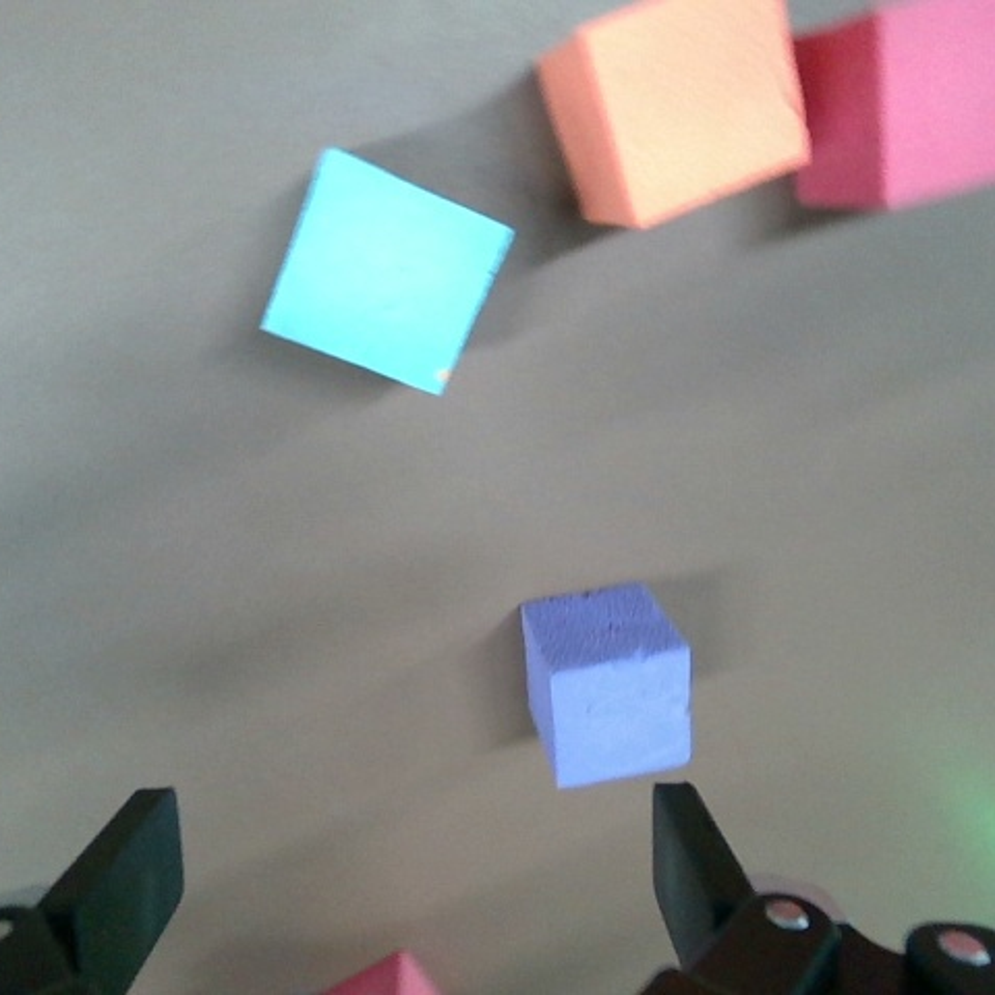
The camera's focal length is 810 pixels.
**Question:** If the picture were mirrored horizontally, on which side of the orange block near x=674, y=110 would the red block near x=933, y=102 show up, left or right?
**Answer:** left

**Question:** Is the light blue block near x=388, y=270 the wrong answer to 'which is more to the right in this image, the light blue block near x=388, y=270 or the red block near x=933, y=102?'
**Answer:** yes

**Question:** Counting pixel rows from the top of the image, which of the lone purple block near x=608, y=685 or the orange block near x=674, y=110 has the higher row index?
**Answer:** the lone purple block

**Question:** If a wiper moved leftward across the whole photo, which would it pass later, the lone purple block near x=608, y=685 or the light blue block near x=388, y=270?
**Answer:** the light blue block

**Question:** If you had to nudge the orange block near x=674, y=110 into the gripper's reach, which direction, right or left, in the camera frame would you nudge it?
**Answer:** left

